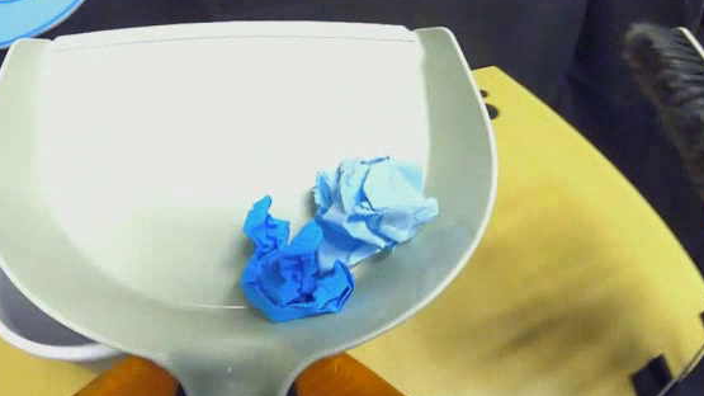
From the dustpan near (132,151), how far is point (162,259)?
a) 48 mm b) 78 mm
-> a)
Which is farther from the spot the photo was taken from, point (140,354) or the dustpan near (132,151)?
a) point (140,354) b) the dustpan near (132,151)
-> b)
depth of point (175,86)
a) 214 mm b) 138 mm
-> b)
Point (162,259) — depth?
a) 66 mm b) 503 mm c) 130 mm d) 256 mm
-> c)
how far away is point (278,199) from the camera in this shot
a) 261 mm b) 84 mm c) 460 mm d) 148 mm
-> d)
Estimate depth: point (146,222).
a) 90 mm b) 132 mm
-> b)
Quick one: depth of point (173,169)?
a) 206 mm b) 138 mm c) 310 mm d) 92 mm
-> b)
